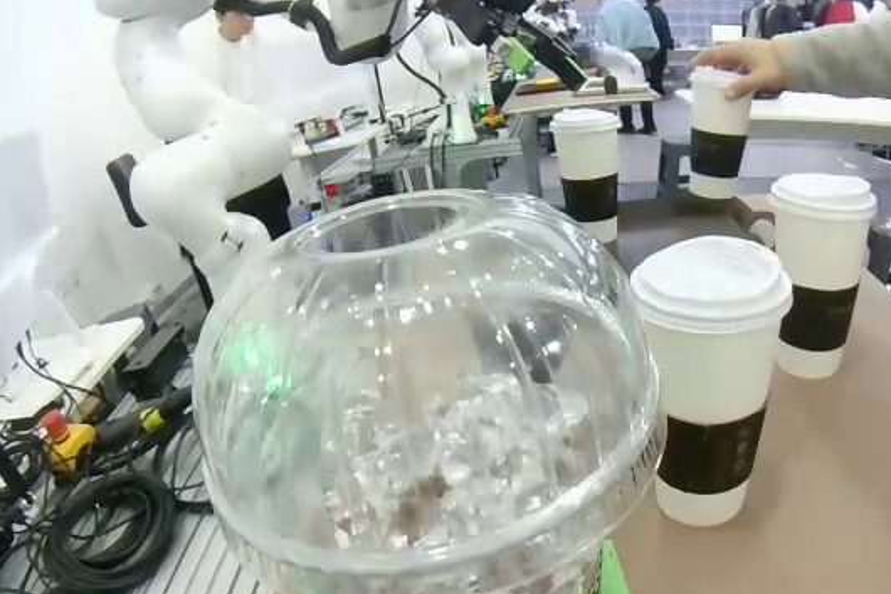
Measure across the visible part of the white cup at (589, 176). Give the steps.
Real size ≈ 7.3 cm
Endpoints: (560, 176), (617, 176)
Apparent size = 617 - 560 = 57 px
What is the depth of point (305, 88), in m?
2.10
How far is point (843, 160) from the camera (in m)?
4.53
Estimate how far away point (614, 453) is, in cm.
10.4
